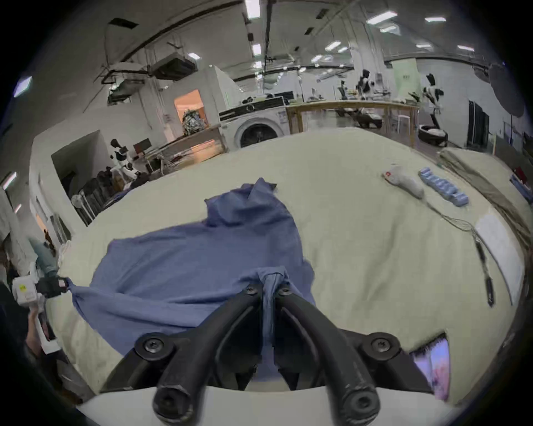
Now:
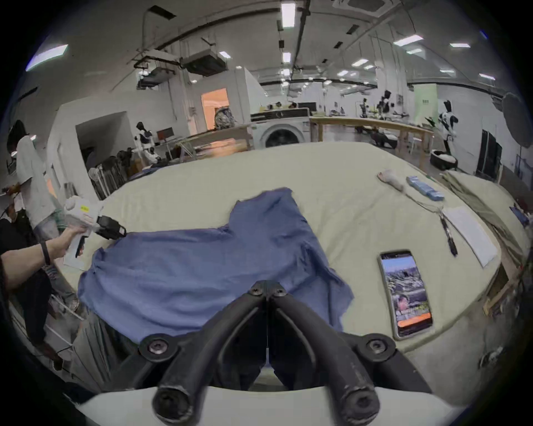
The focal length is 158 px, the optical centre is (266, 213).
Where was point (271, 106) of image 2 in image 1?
[245, 102]
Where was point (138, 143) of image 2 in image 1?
[115, 161]
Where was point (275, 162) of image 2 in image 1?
[245, 171]
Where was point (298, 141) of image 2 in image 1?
[276, 135]
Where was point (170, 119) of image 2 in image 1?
[145, 129]
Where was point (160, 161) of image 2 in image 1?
[140, 176]
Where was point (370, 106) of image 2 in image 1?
[349, 87]
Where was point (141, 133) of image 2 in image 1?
[117, 150]
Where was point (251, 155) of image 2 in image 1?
[220, 162]
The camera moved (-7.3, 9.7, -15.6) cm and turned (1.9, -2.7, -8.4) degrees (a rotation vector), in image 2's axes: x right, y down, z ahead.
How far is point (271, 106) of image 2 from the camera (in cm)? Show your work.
In image 1: (245, 102)
Lens distortion: too large to triangulate
Depth ≈ 537.2 cm
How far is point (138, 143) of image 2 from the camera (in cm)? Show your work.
In image 1: (115, 161)
Lens distortion: too large to triangulate
Depth ≈ 282.6 cm
